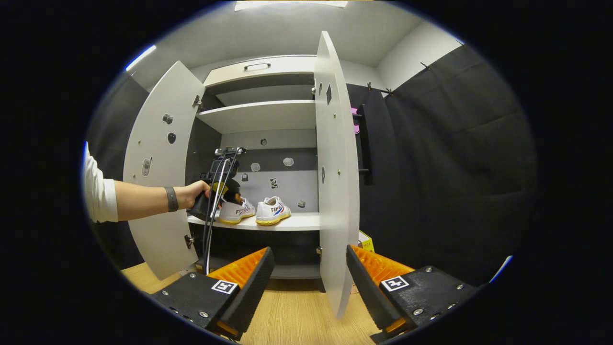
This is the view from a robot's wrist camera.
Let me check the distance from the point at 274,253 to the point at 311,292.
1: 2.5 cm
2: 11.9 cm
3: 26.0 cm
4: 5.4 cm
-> 3
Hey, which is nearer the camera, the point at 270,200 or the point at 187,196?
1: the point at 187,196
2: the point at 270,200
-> 1
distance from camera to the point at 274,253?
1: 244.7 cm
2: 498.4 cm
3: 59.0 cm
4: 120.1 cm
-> 3
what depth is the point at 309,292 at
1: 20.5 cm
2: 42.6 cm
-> 2
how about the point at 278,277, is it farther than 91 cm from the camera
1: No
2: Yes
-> 1
